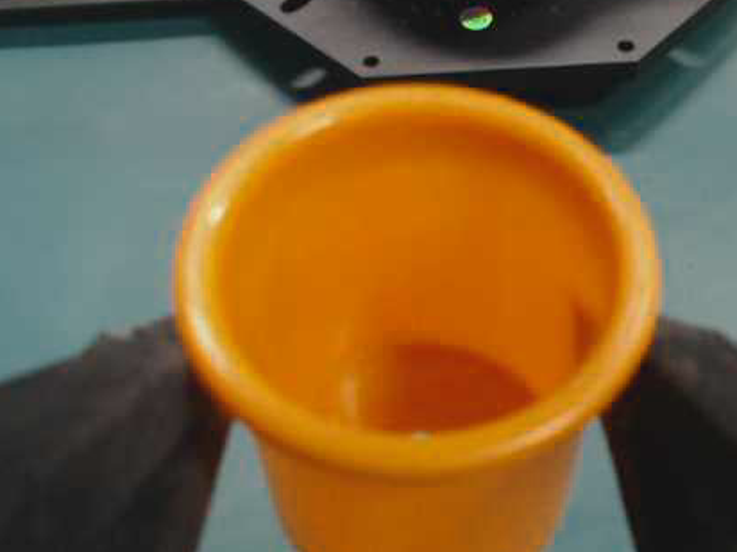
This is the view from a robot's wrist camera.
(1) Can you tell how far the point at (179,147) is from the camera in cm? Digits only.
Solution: 35.1
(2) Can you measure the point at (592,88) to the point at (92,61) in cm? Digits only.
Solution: 16.6
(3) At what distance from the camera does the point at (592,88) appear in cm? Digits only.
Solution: 34.4
